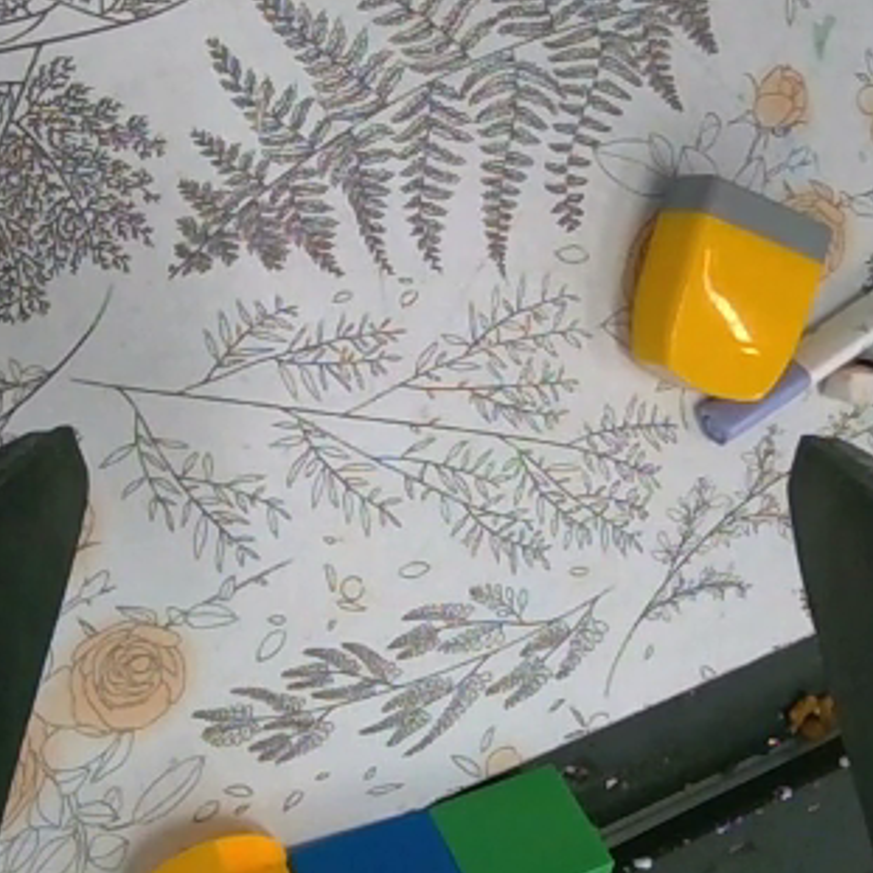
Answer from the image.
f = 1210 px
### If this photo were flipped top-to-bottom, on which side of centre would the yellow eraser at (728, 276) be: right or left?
right

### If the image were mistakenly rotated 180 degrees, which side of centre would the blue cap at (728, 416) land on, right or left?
left

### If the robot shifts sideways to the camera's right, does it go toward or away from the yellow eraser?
toward

